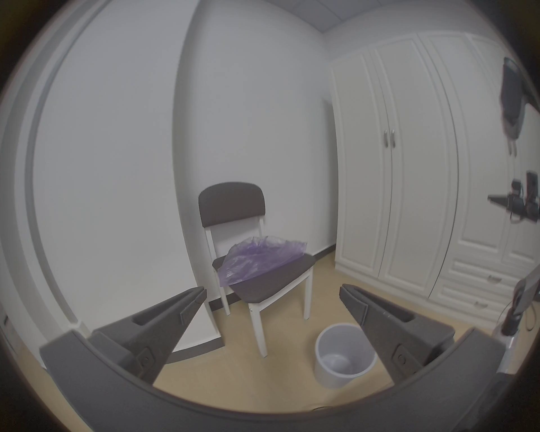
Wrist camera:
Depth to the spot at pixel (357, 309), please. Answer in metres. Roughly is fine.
0.07 metres

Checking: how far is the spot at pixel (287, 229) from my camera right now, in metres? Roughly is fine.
1.09 metres

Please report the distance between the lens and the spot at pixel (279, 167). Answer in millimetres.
970 millimetres

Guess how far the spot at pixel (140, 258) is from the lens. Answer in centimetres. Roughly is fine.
38 centimetres

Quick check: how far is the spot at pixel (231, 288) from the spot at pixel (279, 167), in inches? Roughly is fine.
31 inches

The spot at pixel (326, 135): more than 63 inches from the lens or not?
no

